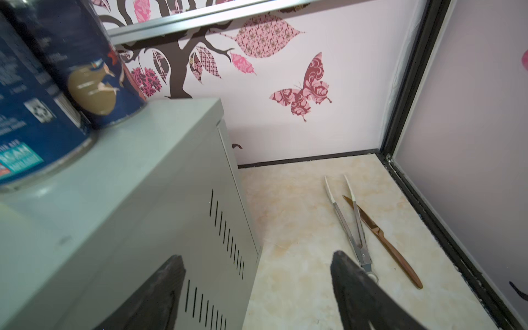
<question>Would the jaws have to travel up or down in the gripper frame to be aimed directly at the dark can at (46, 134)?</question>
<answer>up</answer>
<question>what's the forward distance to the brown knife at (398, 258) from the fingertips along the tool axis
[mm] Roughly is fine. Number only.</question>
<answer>179</answer>
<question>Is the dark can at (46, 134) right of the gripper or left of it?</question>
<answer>left</answer>
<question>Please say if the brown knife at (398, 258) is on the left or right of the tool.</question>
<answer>right</answer>
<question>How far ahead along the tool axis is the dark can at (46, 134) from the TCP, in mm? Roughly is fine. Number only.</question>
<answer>66</answer>
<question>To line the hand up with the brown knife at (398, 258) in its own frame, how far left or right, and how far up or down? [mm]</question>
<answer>287 to the right / 248 down</answer>
